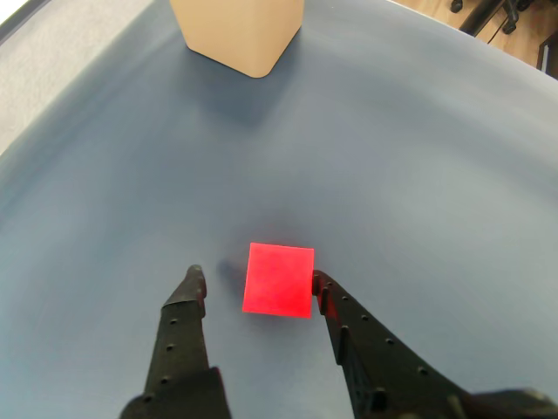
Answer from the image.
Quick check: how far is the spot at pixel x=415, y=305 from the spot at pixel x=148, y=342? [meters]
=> 0.181m
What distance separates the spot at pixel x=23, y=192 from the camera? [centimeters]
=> 16.0cm
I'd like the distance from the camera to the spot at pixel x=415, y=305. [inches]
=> 5.8in
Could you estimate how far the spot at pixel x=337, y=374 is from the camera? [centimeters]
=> 13.8cm
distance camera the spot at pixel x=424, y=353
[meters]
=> 0.142m
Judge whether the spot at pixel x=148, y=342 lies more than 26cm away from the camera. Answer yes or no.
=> no
